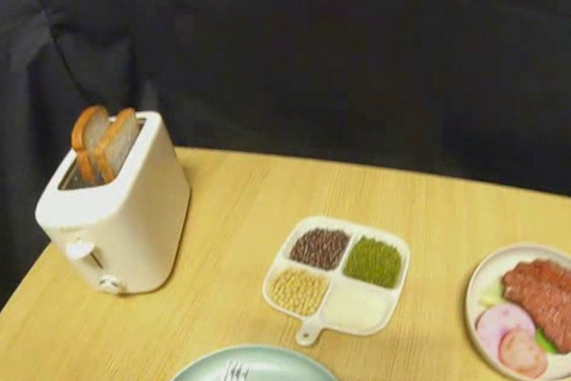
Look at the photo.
**Question:** Which one's nearer, the white toaster at pixel (113, 223) or the white divided tray at pixel (352, 291)?
**Answer:** the white toaster

**Question:** Hey, how wide's the white divided tray at pixel (352, 291)? Round it.
**Answer:** approximately 17 cm

**Question:** From this vantage point, how far off is the fork at pixel (236, 373)? Round it.
**Answer:** approximately 39 cm

